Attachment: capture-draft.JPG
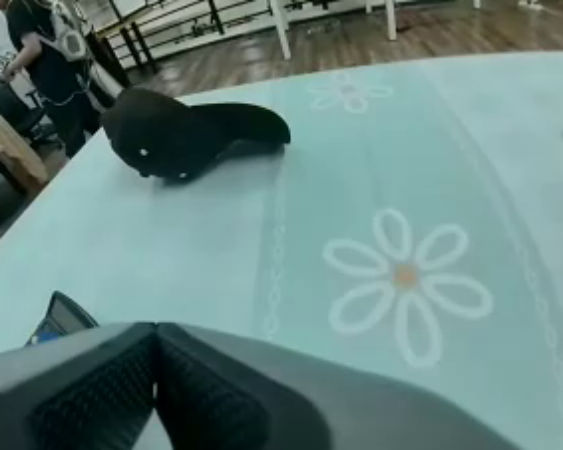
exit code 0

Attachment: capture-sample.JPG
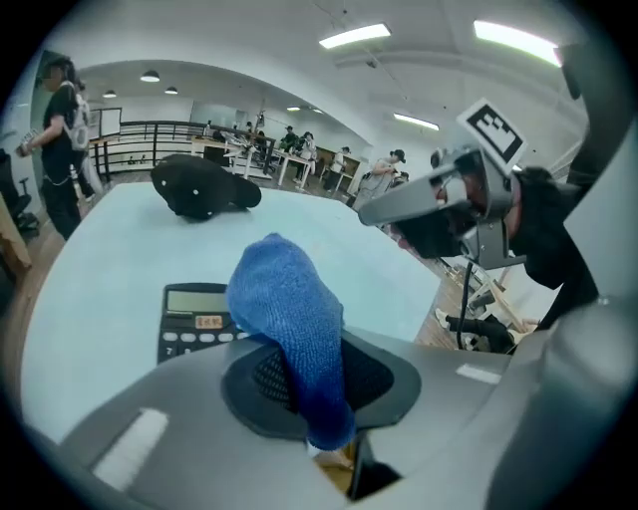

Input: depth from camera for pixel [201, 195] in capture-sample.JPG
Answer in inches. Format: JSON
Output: {"result_in": 10.3}
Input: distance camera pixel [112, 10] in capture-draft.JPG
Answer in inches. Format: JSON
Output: {"result_in": 94.8}
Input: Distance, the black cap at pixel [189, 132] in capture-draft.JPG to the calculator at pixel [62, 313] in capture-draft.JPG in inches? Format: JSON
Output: {"result_in": 10.3}
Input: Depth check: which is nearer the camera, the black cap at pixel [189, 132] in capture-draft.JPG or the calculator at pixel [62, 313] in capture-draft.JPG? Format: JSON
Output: {"result": "calculator"}
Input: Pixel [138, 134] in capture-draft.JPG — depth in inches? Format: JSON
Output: {"result_in": 13.3}
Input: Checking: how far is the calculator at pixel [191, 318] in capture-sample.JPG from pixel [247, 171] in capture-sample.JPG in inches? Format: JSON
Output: {"result_in": 113.0}
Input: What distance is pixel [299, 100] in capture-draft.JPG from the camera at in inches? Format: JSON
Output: {"result_in": 21.2}
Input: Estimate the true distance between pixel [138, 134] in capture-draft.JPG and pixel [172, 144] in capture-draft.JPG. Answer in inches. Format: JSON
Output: {"result_in": 1.9}
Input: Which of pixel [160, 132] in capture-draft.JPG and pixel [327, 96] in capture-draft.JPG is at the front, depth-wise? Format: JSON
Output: {"result": "pixel [160, 132] in capture-draft.JPG"}
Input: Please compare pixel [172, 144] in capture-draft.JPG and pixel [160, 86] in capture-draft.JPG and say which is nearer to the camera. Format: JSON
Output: {"result": "pixel [172, 144] in capture-draft.JPG"}
